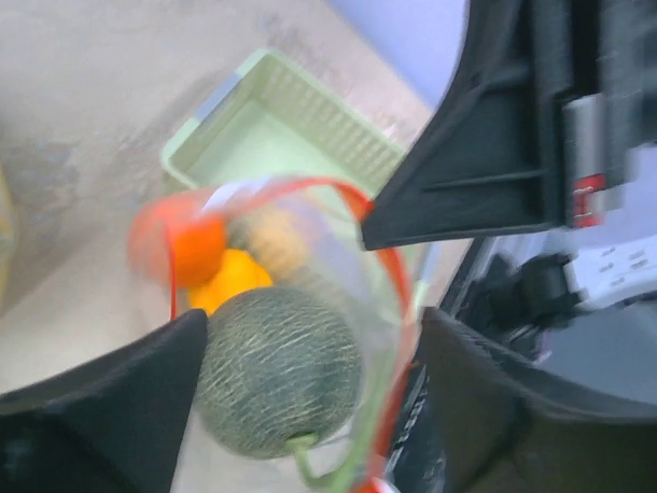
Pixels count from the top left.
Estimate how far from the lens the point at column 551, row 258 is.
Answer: Roughly 49.7 cm.
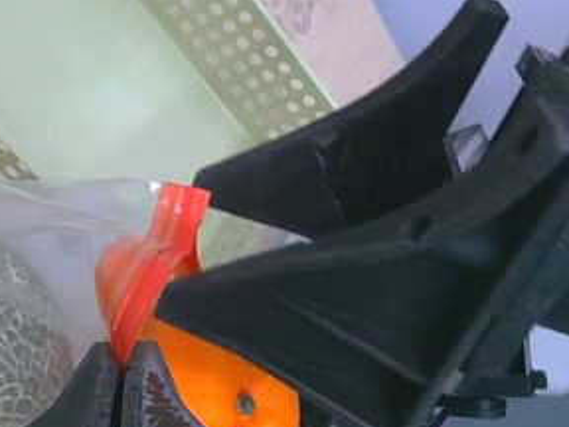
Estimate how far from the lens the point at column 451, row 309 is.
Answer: Roughly 20.5 cm.
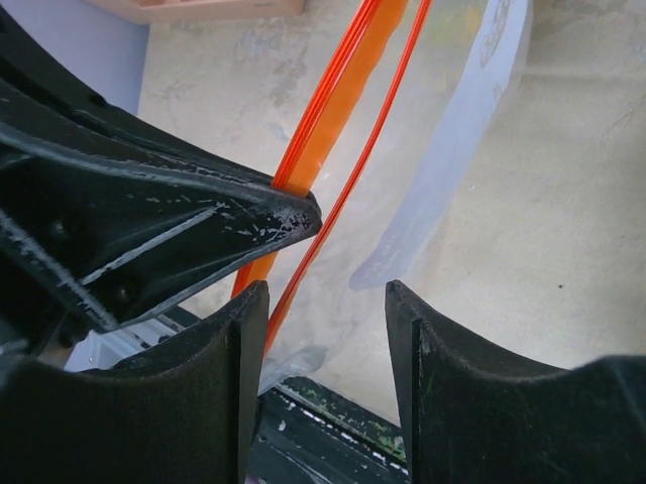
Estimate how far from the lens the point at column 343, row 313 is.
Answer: Roughly 41.8 cm.
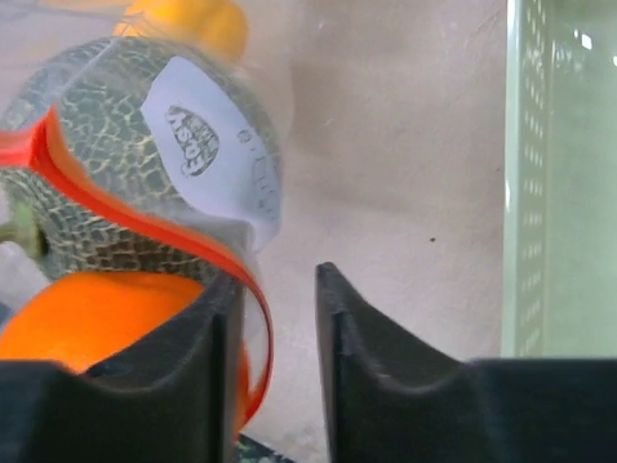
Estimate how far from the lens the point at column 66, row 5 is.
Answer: Roughly 47.9 cm.
